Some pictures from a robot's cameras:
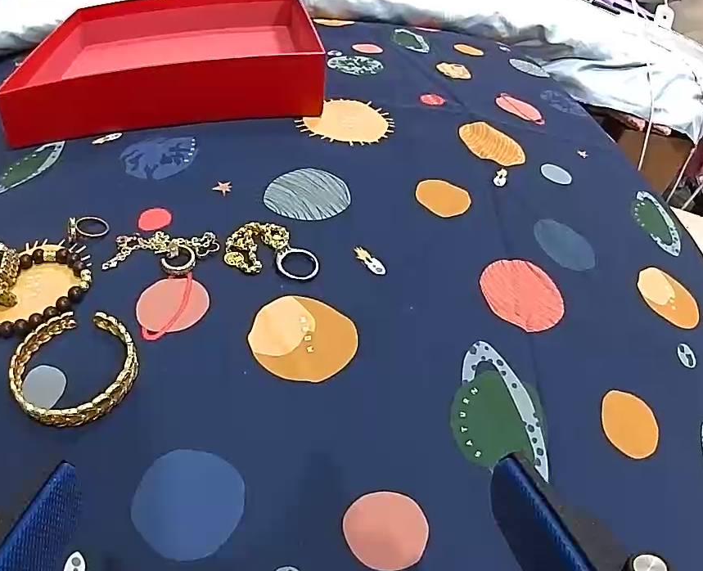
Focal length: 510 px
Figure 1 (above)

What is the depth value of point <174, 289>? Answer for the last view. About 23.3 cm.
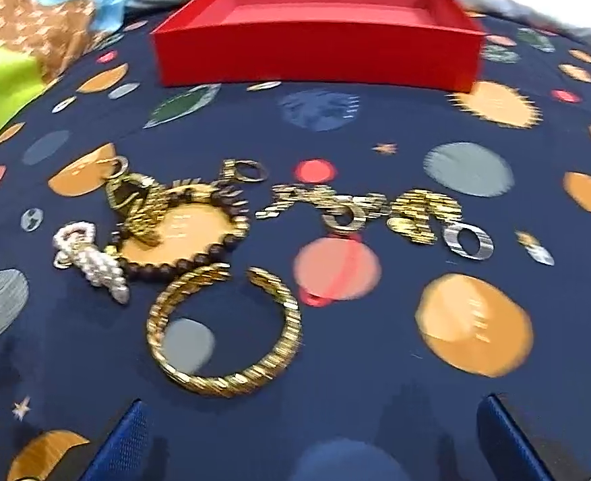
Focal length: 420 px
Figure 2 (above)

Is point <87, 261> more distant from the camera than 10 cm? Yes.
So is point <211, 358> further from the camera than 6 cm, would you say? Yes.
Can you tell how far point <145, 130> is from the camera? About 26.9 cm.
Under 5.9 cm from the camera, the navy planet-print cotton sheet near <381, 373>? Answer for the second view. No.
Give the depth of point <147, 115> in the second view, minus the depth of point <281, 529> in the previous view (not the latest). 12.3 cm.
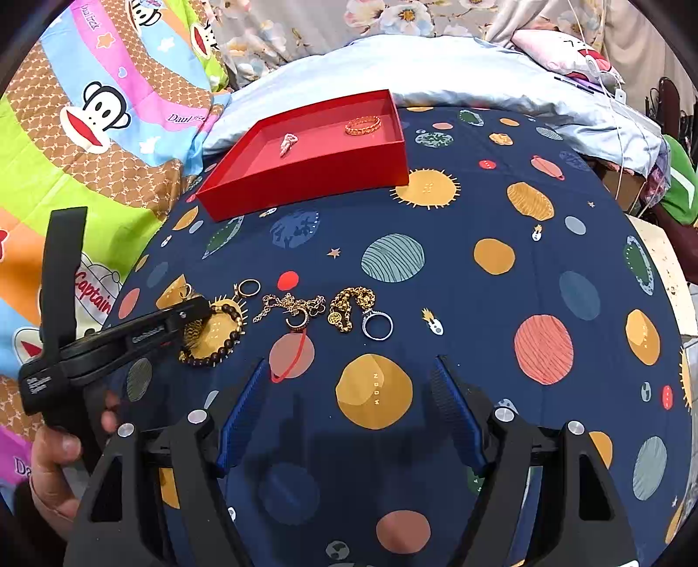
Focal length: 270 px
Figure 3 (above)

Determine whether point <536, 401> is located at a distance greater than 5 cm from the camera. Yes.
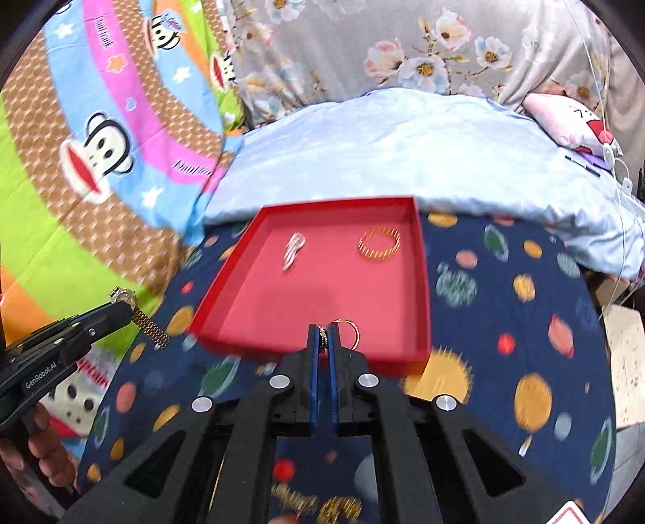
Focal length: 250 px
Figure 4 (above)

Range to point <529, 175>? About 35.7 cm.
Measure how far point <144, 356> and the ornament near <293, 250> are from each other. About 28.2 cm.
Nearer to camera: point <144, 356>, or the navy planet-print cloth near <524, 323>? The navy planet-print cloth near <524, 323>.
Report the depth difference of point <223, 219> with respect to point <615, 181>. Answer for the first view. About -8.3 cm.
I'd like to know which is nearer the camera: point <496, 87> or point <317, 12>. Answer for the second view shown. Point <496, 87>.
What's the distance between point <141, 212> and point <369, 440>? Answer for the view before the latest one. About 48.6 cm.
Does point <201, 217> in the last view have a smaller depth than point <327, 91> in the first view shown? No.
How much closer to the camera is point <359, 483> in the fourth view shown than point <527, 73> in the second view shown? 17.3 cm.
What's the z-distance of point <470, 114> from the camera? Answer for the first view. About 39.0 cm.
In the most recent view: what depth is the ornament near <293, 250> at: About 35.8 cm.
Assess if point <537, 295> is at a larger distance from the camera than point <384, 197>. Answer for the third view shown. No.
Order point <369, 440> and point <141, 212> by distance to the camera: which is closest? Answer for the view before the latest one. Point <369, 440>.
